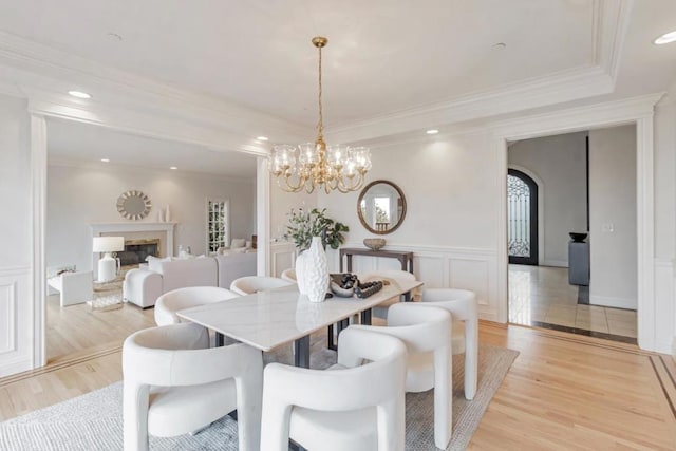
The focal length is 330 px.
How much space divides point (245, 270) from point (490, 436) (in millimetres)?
4650

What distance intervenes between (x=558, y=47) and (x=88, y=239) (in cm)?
876

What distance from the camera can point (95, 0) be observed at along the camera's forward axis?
2.08 meters

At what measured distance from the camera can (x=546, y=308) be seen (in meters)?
4.73

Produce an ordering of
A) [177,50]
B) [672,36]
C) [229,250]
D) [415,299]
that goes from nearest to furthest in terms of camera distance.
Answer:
[672,36] → [177,50] → [415,299] → [229,250]

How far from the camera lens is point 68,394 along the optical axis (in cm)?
254

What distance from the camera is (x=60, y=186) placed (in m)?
6.89

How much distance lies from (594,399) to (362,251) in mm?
3140

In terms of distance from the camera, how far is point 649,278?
3.31 meters

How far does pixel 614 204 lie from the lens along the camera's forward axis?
4707mm

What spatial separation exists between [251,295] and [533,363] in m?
2.57

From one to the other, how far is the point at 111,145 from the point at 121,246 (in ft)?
5.96

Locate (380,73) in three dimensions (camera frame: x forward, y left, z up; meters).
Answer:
(3.13, -0.40, 1.43)

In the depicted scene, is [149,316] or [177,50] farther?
[149,316]

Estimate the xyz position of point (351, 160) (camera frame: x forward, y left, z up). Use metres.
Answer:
(2.82, -0.11, 0.55)

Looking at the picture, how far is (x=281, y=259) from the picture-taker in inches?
202

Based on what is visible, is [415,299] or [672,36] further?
[415,299]

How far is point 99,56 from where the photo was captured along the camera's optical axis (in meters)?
2.77

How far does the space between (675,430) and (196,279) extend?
5.35 metres

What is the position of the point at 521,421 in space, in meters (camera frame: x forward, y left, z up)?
(2.18, -1.20, -1.28)

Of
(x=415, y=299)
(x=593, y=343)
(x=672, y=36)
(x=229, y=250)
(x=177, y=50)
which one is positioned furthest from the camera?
(x=229, y=250)

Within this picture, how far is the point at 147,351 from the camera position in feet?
5.00
